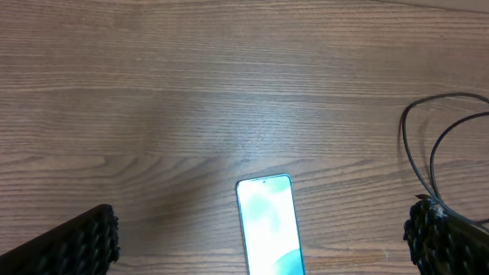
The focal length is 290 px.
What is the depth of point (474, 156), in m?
0.46
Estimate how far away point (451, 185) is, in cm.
44.9
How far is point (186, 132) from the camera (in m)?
0.39
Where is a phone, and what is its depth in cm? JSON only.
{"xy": [266, 205], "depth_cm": 38.4}
